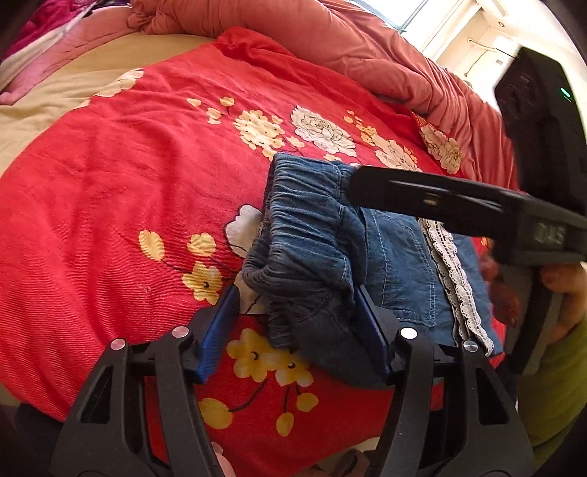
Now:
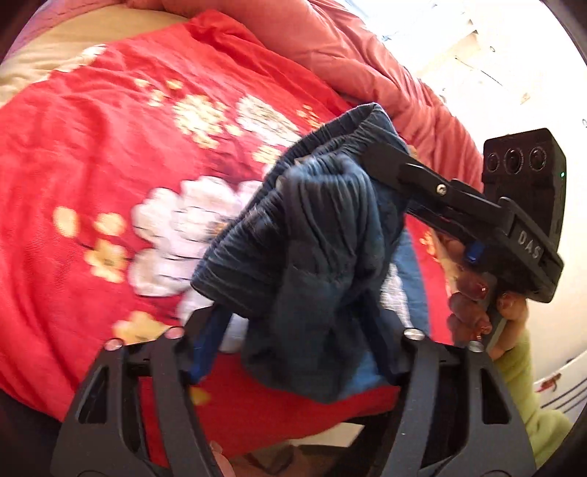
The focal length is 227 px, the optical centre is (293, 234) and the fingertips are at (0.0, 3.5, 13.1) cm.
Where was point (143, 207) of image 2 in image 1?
[235, 225]
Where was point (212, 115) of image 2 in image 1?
[271, 129]
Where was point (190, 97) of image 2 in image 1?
[246, 112]
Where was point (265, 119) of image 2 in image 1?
[319, 128]
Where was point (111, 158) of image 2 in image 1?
[188, 177]
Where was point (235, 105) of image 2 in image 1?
[289, 117]
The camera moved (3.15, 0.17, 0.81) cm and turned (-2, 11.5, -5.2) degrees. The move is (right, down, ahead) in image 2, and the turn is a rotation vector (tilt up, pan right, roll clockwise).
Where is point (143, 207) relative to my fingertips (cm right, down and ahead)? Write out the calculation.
Same point in image 1: (235, 225)
Lens distortion: too large to triangulate
Estimated depth ~ 12.1 cm
Right of the camera ~ -9.5 cm
Down from the camera ~ -1.7 cm
From the fingertips = (right, down, depth) - fingertips = (-9.5, -1.7, 12.1) - (0.0, 3.5, 13.1) = (-9.5, -5.2, -1.0) cm
Between the fingers? no
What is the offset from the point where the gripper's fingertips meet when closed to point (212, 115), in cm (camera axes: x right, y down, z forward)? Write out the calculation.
Same point in image 1: (271, 129)
Lens distortion: too large to triangulate
Estimated depth ~ 22.2 cm
Right of the camera ~ -9.2 cm
Down from the camera ~ -13.6 cm
From the fingertips = (right, down, depth) - fingertips = (-9.2, -13.6, 22.2) - (0.0, 3.5, 13.1) = (-9.2, -17.1, 9.1) cm
Between the fingers? no
